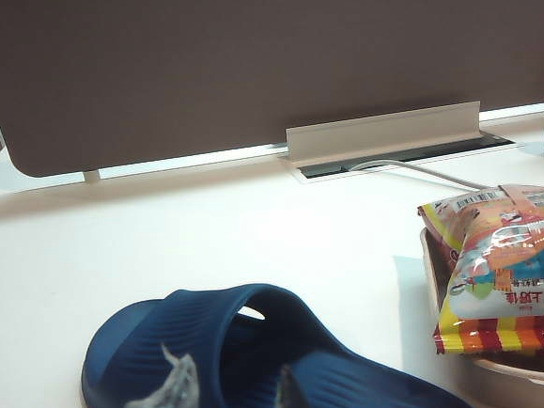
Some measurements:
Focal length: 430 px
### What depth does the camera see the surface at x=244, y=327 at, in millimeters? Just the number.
311

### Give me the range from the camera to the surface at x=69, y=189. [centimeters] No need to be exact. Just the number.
66

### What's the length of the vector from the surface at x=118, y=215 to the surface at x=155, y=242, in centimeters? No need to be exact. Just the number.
10

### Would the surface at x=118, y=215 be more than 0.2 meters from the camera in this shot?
Yes

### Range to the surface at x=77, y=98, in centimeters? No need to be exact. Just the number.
62

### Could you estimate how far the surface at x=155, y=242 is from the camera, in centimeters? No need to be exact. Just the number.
49

